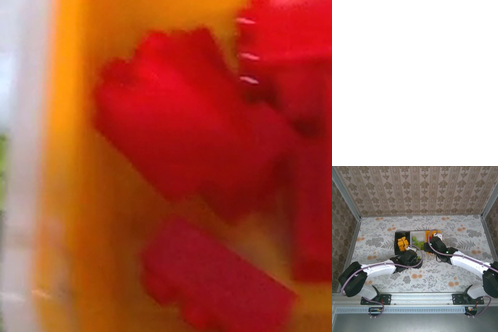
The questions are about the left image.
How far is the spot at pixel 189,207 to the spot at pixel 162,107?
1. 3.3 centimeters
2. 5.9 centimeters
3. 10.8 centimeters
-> 2. 5.9 centimeters
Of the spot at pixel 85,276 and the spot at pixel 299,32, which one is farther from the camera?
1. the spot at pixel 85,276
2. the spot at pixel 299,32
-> 2. the spot at pixel 299,32
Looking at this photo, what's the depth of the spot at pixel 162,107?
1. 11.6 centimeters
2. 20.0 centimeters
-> 2. 20.0 centimeters
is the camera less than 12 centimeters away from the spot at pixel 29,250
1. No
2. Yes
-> 1. No
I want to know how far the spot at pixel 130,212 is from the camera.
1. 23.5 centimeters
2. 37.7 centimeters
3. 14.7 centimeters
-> 1. 23.5 centimeters
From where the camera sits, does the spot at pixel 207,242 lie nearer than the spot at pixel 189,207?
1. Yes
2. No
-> 1. Yes
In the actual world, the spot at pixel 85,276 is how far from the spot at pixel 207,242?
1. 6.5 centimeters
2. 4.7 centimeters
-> 2. 4.7 centimeters
